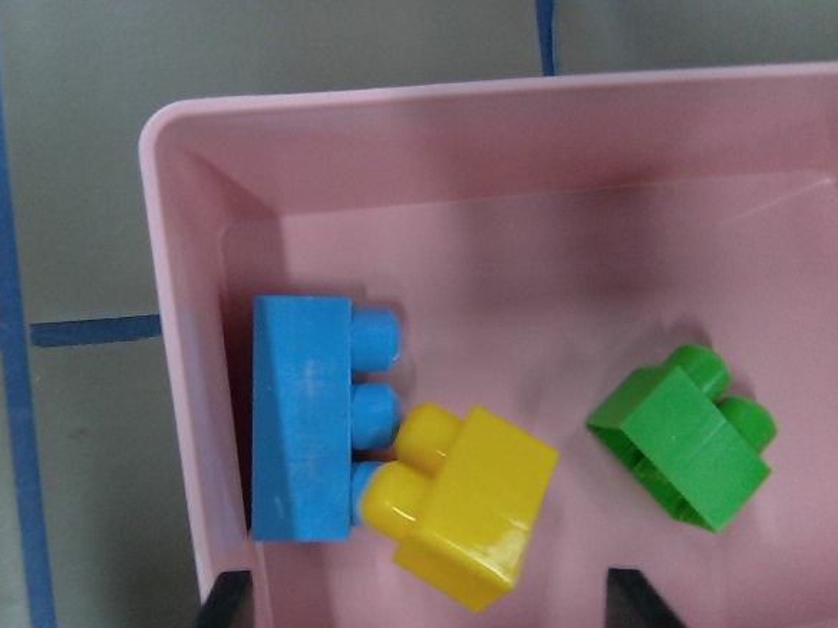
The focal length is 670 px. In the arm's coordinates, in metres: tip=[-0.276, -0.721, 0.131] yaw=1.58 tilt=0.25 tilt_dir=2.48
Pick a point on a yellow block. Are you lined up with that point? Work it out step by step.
Yellow block: at (459, 495)
Where the gripper would land: (383, 522)
Error right in the image ≈ 0.027 m
Error up in the image ≈ 0.010 m
Image right, in the arm's axes = (cos(yaw), sin(yaw)) = (cos(1.58), sin(1.58)) = (-0.009, 1.000)
Image up, in the arm's axes = (-sin(yaw), cos(yaw)) = (-1.000, -0.009)
Move = error right · image right + error up · image up = 0.027 · (-0.009, 1.000) + 0.010 · (-1.000, -0.009) = (-0.010, 0.027) m
New position = tip + move = (-0.276, -0.721) + (-0.010, 0.027) = (-0.286, -0.694) m
Length of the move = √((-0.010)² + 0.027²) = 0.029 m
Lined up (within 0.02 m)? 0.029 ≥ 0.02, so no
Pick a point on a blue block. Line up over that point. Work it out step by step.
Blue block: at (316, 416)
Where the gripper would land: (383, 522)
Error right in the image ≈ -0.024 m
Error up in the image ≈ 0.039 m
Image right, in the arm's axes = (cos(yaw), sin(yaw)) = (cos(1.58), sin(1.58)) = (-0.009, 1.000)
Image up, in the arm's axes = (-sin(yaw), cos(yaw)) = (-1.000, -0.009)
Move = error right · image right + error up · image up = -0.024 · (-0.009, 1.000) + 0.039 · (-1.000, -0.009) = (-0.039, -0.024) m
New position = tip + move = (-0.276, -0.721) + (-0.039, -0.024) = (-0.315, -0.745) m
Length of the move = √((-0.039)² + (-0.024)²) = 0.046 m
Lined up before moving (within 0.02 m)? 0.046 ≥ 0.02, so no
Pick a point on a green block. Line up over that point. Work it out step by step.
Green block: at (689, 443)
Where the gripper would land: (383, 522)
Error right in the image ≈ 0.130 m
Error up in the image ≈ 0.025 m
Image right, in the arm's axes = (cos(yaw), sin(yaw)) = (cos(1.58), sin(1.58)) = (-0.009, 1.000)
Image up, in the arm's axes = (-sin(yaw), cos(yaw)) = (-1.000, -0.009)
Move = error right · image right + error up · image up = 0.130 · (-0.009, 1.000) + 0.025 · (-1.000, -0.009) = (-0.026, 0.130) m
New position = tip + move = (-0.276, -0.721) + (-0.026, 0.130) = (-0.302, -0.591) m
Length of the move = √((-0.026)² + 0.130²) = 0.133 m
Lined up before moving (within 0.02 m)? 0.133 ≥ 0.02, so no
